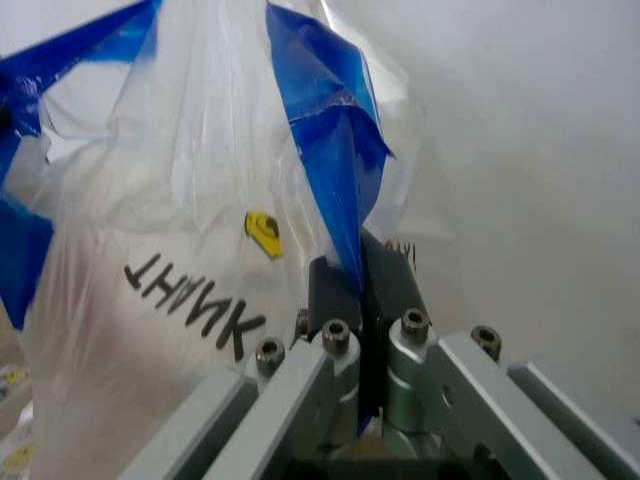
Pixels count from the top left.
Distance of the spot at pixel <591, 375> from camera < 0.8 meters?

Yep

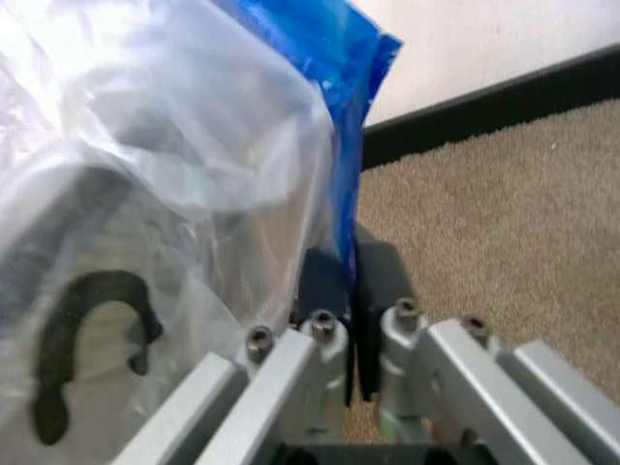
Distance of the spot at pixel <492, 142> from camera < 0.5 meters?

Yep

